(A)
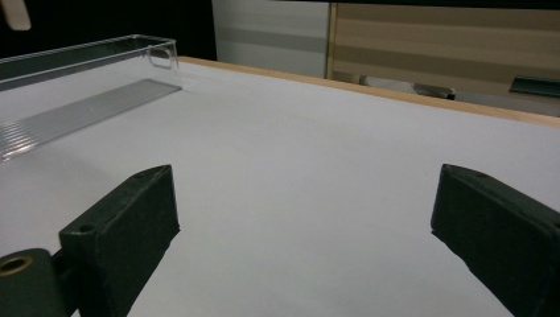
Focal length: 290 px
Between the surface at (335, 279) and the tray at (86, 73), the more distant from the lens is the tray at (86, 73).
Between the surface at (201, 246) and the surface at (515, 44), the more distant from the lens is the surface at (515, 44).
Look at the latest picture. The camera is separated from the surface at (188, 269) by 7 inches.
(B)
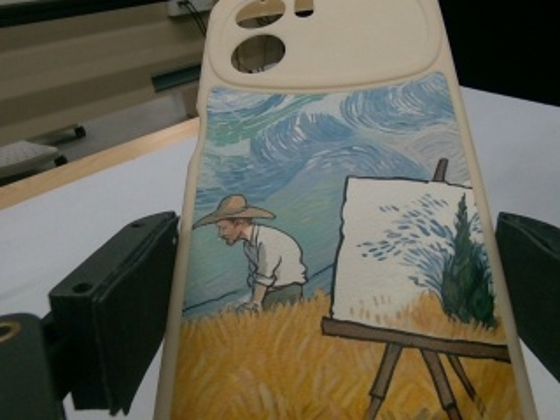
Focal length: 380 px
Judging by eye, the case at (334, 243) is 3 inches from the camera.
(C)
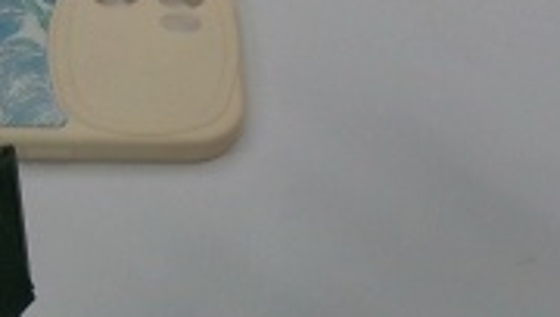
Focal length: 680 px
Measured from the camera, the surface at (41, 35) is 8 inches away.
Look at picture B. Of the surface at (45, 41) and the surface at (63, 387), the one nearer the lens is the surface at (63, 387).
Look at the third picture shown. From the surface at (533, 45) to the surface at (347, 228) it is 5 inches.
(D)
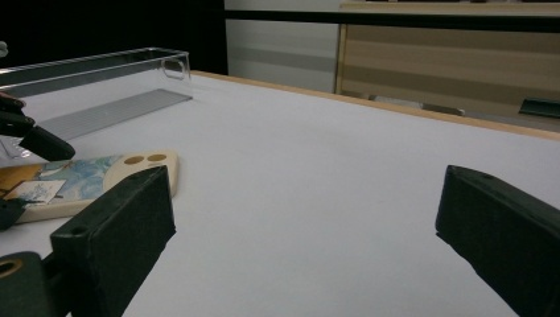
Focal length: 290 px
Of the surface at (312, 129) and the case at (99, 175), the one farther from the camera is the surface at (312, 129).
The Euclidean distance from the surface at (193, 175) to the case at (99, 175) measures 3 inches.
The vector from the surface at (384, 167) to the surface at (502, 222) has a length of 9 inches.
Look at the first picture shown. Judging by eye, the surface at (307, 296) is 6 inches from the camera.
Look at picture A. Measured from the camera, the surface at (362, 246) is 8 inches away.
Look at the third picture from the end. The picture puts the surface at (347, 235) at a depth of 3 inches.
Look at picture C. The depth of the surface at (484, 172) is 9 inches.
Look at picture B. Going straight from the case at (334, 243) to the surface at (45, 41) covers 56 inches.
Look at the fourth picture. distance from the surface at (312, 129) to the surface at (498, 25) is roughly 35 inches
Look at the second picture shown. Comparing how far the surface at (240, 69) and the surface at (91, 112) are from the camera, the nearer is the surface at (240, 69).
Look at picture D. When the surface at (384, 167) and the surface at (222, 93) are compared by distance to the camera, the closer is the surface at (384, 167).
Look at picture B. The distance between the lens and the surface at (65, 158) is 70 inches.
